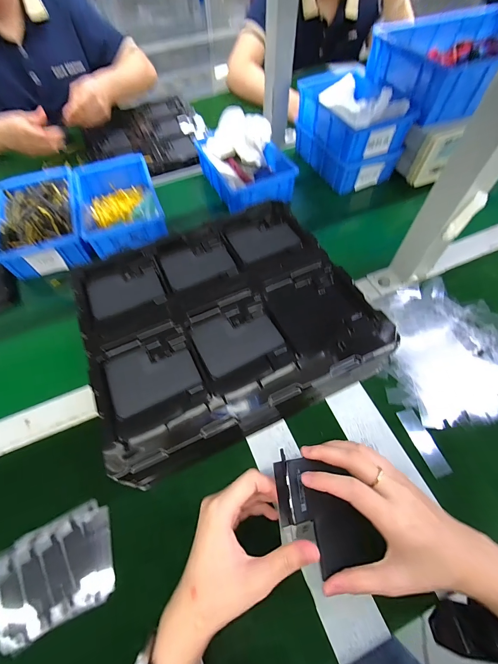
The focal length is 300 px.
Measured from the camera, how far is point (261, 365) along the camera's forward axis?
1.078 ft

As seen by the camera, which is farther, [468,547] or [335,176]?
[335,176]

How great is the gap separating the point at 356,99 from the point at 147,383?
0.706 metres

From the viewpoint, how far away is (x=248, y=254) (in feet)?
1.336

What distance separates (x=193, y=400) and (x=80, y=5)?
3.445 ft

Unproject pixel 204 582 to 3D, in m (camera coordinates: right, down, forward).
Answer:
(-0.035, 0.192, 0.237)

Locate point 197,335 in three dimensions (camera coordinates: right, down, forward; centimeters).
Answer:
(-6.0, 0.3, 34.4)

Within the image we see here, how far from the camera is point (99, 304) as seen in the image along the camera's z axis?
374mm

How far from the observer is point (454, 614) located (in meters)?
0.273

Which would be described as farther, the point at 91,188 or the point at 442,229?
the point at 91,188

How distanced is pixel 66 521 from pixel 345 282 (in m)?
0.414

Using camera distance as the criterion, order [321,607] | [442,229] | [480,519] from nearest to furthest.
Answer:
1. [321,607]
2. [480,519]
3. [442,229]

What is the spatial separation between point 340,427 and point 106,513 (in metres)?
0.280

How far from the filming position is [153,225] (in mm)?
491

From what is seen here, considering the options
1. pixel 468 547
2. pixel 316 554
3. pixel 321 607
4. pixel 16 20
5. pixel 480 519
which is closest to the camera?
pixel 316 554

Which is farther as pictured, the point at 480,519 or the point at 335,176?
the point at 335,176

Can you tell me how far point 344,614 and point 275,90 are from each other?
820 mm

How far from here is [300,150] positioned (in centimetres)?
65.7

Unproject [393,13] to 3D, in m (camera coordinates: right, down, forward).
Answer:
(0.376, -0.833, 0.765)

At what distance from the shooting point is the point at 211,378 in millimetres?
319

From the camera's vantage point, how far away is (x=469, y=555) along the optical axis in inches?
9.99

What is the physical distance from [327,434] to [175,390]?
0.617ft

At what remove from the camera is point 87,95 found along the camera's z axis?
24.56 inches
